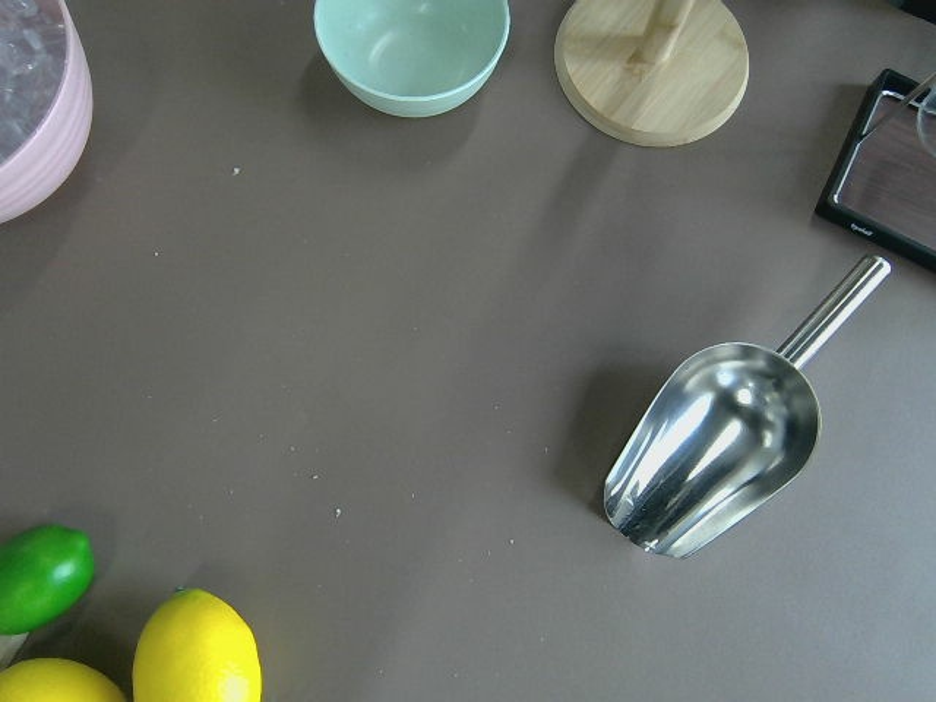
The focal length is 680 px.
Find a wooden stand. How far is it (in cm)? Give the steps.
Location: (651, 69)
Edges: (557, 73), (748, 73)
Size in pixels = 748 - 557 = 191 px
Actual size ≈ 14.6 cm
Depth = focal length · actual size / size in pixels = 680 · 14.6 / 191 = 52.0 cm
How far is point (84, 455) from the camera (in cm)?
43.9
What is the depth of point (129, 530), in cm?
42.9
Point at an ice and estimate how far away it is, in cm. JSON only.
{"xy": [31, 25], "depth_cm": 44.1}
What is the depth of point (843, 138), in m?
0.518
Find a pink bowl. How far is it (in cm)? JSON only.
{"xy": [34, 171], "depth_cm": 41.0}
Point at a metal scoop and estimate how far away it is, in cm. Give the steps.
Location: (726, 435)
Edges: (638, 544), (868, 256)
Size in pixels = √((868 - 638)² + (544 - 256)²) = 369 px
Actual size ≈ 23.6 cm
Depth = focal length · actual size / size in pixels = 680 · 23.6 / 369 = 43.5 cm
